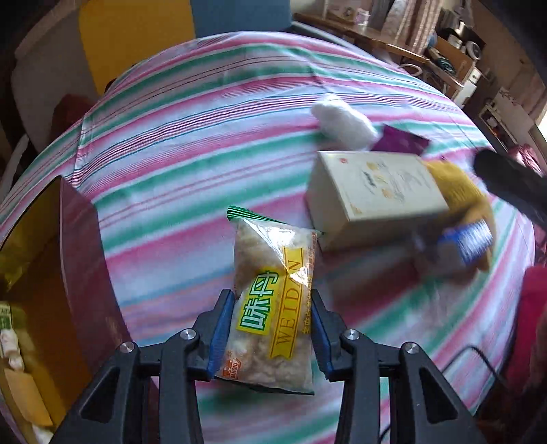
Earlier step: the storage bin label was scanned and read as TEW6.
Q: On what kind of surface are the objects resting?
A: A table with a striped cloth.
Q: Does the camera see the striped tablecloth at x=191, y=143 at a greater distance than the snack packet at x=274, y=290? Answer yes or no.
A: yes
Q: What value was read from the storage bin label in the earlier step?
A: TEW6.
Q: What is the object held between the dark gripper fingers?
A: It is a clear plastic packet with a yellow printed label.
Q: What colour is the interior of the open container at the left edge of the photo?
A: The interior of the container is brownish yellow.
